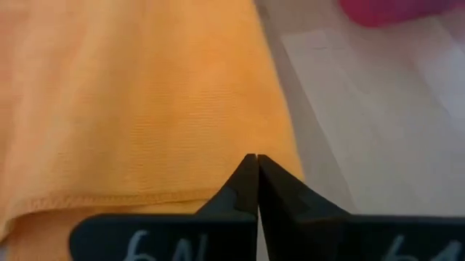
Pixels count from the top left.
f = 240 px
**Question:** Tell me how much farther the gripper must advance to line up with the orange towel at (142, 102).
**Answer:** 5.9 centimetres

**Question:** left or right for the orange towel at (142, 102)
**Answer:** left

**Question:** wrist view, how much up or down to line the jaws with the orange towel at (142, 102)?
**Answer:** up: 1.6 centimetres

